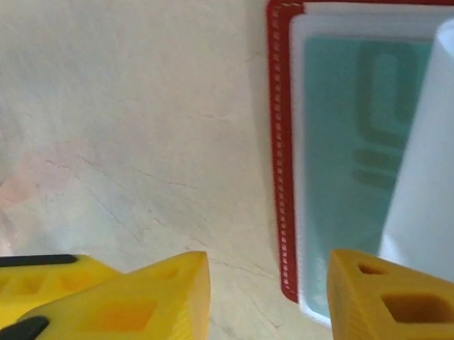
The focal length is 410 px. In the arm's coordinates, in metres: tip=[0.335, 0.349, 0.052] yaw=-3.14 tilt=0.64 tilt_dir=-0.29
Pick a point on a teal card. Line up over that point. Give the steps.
Teal card: pixel (348, 139)
Where the gripper would land: (336, 209)
Gap right in the picture ≈ 0.004 m
Gap up in the picture ≈ 0.023 m
Picture right, in the arm's axes = (cos(yaw), sin(yaw)) = (cos(-3.14), sin(-3.14)) = (-1.000, -0.002)
Picture up, in the arm's axes = (-sin(yaw), cos(yaw)) = (0.002, -1.000)
Move = gap right × picture right + gap up × picture up = 0.004 × (-1.000, -0.002) + 0.023 × (0.002, -1.000) = (-0.004, -0.023) m
Goal = tip + move = (0.335, 0.349) + (-0.004, -0.023) = (0.331, 0.326) m
Distance to move = √((-0.004)² + (-0.023)²) = 0.023 m
Lined up to begin with (within 0.02 m)? 0.023 ≥ 0.02, so no
